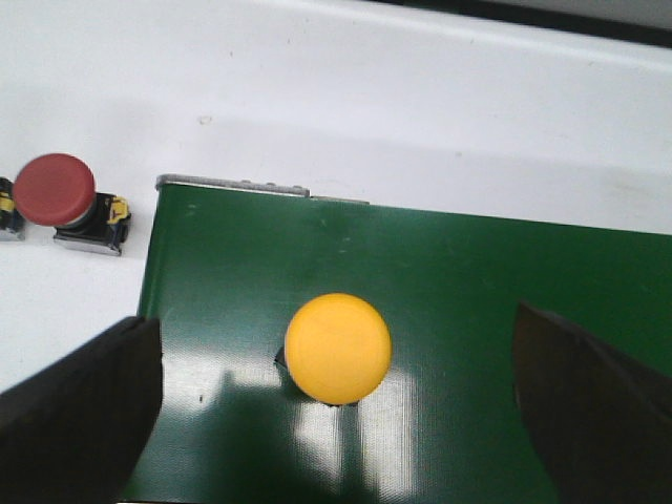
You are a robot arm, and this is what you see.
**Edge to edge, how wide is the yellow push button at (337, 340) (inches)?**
Maybe 1.4 in.

